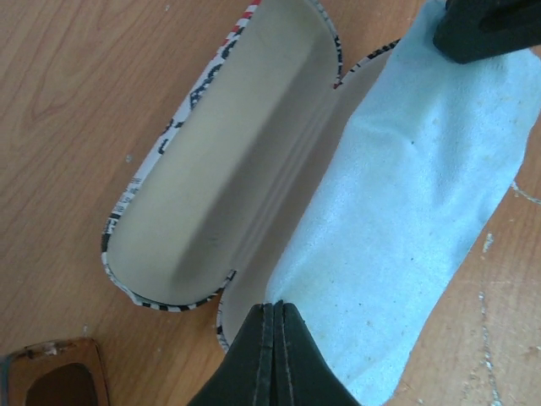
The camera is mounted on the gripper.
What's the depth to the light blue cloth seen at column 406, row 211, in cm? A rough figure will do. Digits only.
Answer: 12
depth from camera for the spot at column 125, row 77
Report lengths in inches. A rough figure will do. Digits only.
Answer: 8
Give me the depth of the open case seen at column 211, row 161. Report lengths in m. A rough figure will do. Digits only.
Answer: 0.16
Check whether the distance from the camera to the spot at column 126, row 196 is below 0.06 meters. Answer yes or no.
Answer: No
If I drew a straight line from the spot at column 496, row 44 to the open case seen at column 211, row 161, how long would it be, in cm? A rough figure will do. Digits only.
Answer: 12
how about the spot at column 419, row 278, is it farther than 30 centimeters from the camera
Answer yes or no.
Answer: No
